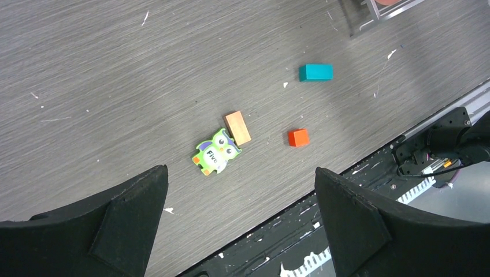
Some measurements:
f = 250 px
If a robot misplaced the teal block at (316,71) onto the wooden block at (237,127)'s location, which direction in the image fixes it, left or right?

right

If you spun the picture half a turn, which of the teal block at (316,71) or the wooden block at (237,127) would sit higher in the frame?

the wooden block

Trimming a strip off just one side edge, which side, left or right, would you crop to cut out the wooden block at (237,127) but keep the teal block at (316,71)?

left

